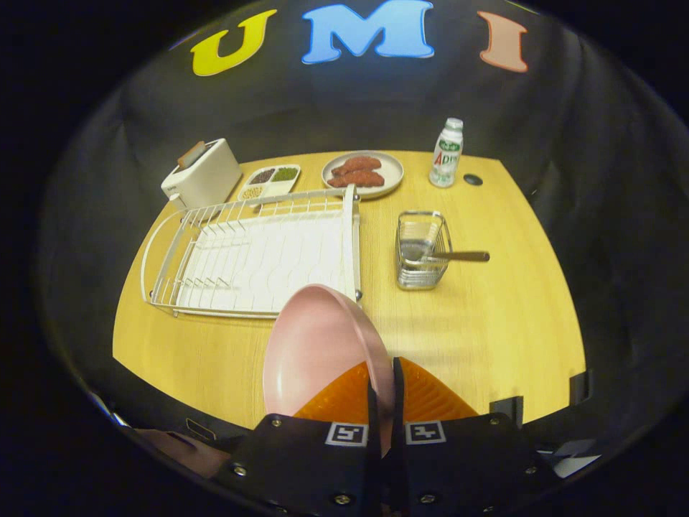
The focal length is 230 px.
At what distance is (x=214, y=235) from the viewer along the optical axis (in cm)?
51.0

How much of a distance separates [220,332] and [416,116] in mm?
765

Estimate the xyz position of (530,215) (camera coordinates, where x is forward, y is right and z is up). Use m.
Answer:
(0.432, 0.444, 0.129)

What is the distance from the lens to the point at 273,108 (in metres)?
0.562

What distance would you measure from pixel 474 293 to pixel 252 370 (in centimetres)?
38.5

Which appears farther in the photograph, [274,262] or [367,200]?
[367,200]

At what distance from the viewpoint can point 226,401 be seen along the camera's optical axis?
27.6 centimetres

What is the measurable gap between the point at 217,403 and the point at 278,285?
0.888 feet

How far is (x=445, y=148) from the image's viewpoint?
0.419m

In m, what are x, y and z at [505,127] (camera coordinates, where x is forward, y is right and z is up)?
(0.491, 0.469, 0.487)

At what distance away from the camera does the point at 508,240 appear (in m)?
0.396

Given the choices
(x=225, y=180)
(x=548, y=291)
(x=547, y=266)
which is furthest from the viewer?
(x=225, y=180)

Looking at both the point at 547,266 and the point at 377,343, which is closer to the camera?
the point at 377,343

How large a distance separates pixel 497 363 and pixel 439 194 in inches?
17.23

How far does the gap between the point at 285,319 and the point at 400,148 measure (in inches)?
26.37

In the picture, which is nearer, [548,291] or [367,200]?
[548,291]

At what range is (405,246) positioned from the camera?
15.33 inches

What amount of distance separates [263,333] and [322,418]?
30.9 centimetres

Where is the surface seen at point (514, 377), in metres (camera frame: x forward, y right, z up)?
(0.235, 0.240, -0.203)

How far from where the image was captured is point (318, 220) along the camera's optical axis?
0.486 m

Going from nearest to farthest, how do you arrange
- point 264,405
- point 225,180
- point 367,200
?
point 264,405 < point 367,200 < point 225,180

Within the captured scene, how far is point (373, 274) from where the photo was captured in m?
0.396

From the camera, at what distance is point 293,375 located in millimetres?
216
